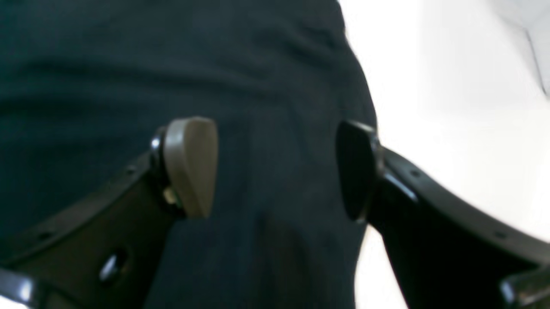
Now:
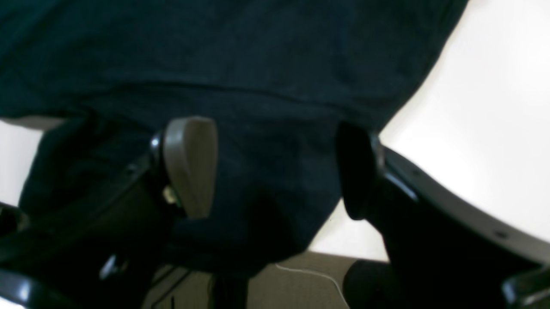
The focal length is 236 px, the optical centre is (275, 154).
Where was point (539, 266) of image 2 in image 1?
on the gripper
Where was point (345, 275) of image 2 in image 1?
out of view
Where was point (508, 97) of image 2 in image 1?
out of view
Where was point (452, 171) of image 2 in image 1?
out of view
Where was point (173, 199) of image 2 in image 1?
on the gripper
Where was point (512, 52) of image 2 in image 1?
out of view
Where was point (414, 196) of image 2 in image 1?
on the gripper
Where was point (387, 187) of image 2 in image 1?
on the gripper
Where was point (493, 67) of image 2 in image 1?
out of view
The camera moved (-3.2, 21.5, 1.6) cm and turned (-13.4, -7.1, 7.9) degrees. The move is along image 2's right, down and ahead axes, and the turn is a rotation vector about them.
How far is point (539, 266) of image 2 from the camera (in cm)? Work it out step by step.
In image 1: it moves with the camera, so can't triangulate
Depth ≈ 4.2 cm
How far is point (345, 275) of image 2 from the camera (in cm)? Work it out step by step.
In image 1: out of view, so can't triangulate
Depth ≈ 84.3 cm
